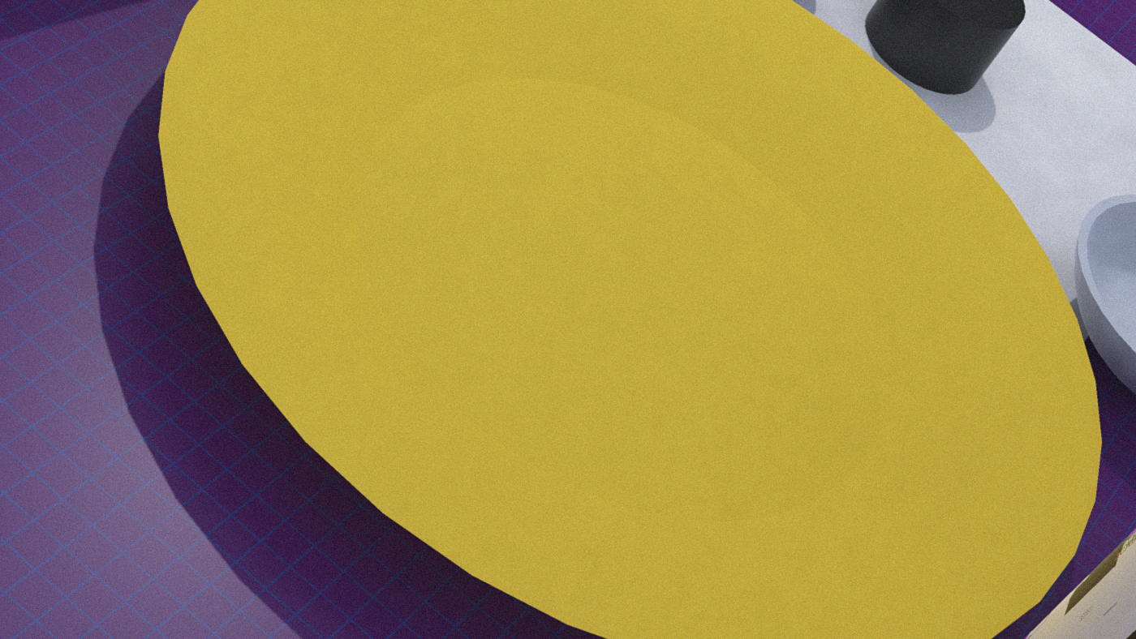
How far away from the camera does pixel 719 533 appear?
0.50m

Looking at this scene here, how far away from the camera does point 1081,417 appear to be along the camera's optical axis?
1.840 feet

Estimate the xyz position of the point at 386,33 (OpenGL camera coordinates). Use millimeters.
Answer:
(-48, 76, -566)

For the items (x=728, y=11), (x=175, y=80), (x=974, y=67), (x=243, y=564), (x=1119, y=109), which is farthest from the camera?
(x=1119, y=109)

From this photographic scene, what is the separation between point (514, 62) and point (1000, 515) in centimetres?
18.1

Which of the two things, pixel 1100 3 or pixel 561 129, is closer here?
pixel 561 129

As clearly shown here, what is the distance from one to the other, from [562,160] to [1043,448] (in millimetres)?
147

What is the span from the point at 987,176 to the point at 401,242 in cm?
18.7

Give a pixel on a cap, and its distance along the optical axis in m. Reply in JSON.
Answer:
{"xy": [942, 39], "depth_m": 0.661}

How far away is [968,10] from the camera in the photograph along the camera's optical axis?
0.66m

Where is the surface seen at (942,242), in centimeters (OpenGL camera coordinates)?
(10.6, 2.2, -60.0)

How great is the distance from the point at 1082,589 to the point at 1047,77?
281mm

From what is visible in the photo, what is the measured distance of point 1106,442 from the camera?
595 millimetres

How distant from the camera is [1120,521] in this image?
57.5cm

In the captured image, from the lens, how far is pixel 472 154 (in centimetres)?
55.8

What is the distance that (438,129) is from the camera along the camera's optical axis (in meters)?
0.56

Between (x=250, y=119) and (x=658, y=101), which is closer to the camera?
(x=250, y=119)

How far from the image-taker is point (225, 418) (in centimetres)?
47.2
